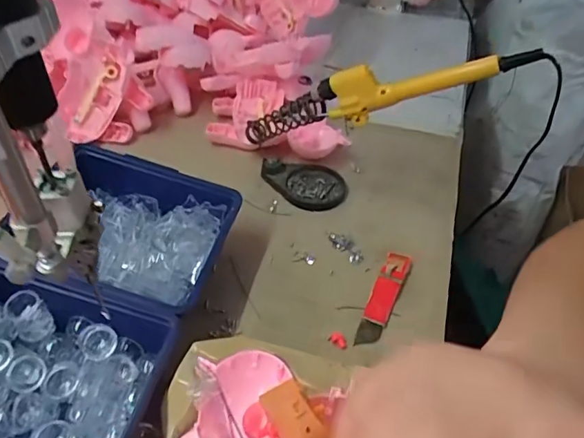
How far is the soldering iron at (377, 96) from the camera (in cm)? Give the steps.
Opposite edges: (252, 143), (539, 48)
Real span across the line of sight ≈ 26.9 cm
Span in pixels = √((539 − 252)² + (143 − 48)²) = 302 px
Focal length ≈ 500 px
Depth = focal length × real span / span in pixels = 500 × 26.9 / 302 = 44.5 cm
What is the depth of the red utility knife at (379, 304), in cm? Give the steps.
Opposite edges: (402, 254), (361, 344)
Real span across the line of sight ≈ 8.7 cm
Span in pixels = √((402 − 361)² + (344 − 254)²) = 99 px
Depth = focal length × real span / span in pixels = 500 × 8.7 / 99 = 43.9 cm
